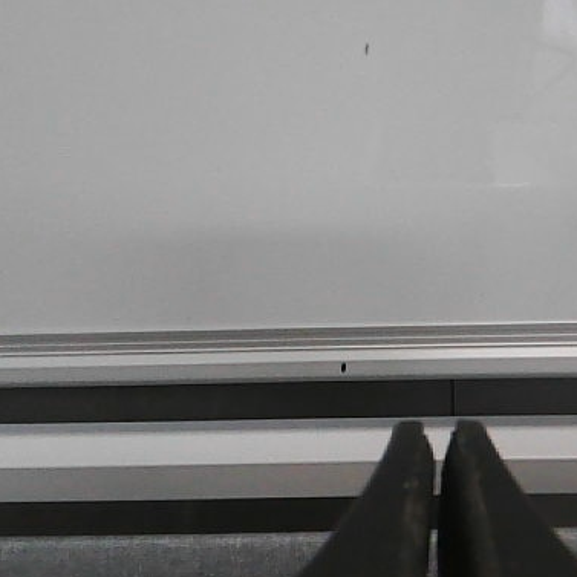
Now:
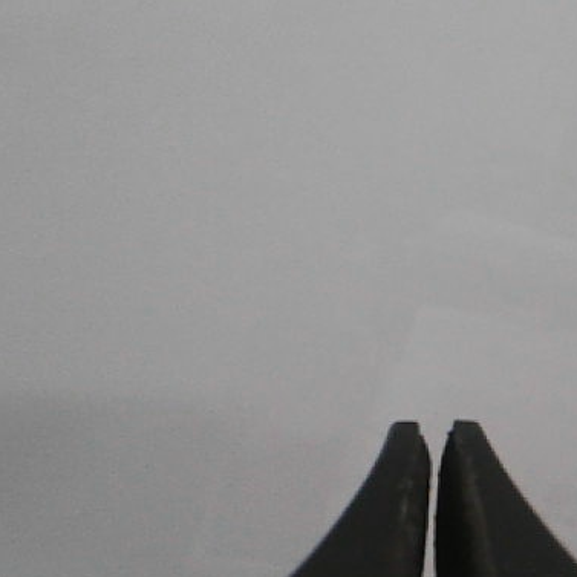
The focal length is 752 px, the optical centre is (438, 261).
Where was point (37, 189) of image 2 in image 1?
out of view
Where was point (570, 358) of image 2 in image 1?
out of view
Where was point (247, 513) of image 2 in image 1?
out of view
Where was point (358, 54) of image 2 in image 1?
out of view
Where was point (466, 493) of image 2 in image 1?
on the gripper
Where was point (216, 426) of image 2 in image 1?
out of view
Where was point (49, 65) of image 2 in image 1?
out of view
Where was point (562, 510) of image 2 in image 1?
out of view
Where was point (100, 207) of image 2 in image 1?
out of view
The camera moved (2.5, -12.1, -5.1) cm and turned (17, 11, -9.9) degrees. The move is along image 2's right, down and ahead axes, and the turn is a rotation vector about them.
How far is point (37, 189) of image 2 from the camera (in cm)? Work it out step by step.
In image 1: out of view, so can't triangulate
Depth ~ 18.8 cm
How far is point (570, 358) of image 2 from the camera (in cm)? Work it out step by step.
In image 1: out of view, so can't triangulate
Depth ~ 21.5 cm
